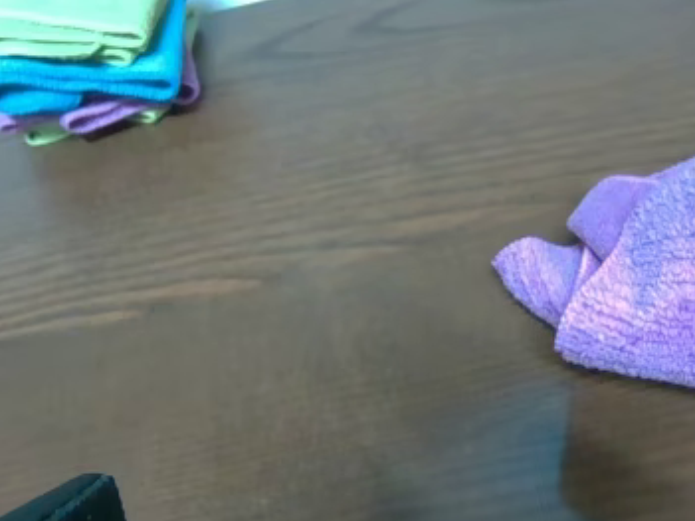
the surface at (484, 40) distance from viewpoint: 45 cm
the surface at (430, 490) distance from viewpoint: 23 cm
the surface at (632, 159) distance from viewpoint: 33 cm
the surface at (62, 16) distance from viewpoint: 40 cm
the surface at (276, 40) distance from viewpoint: 52 cm
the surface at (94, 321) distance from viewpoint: 33 cm
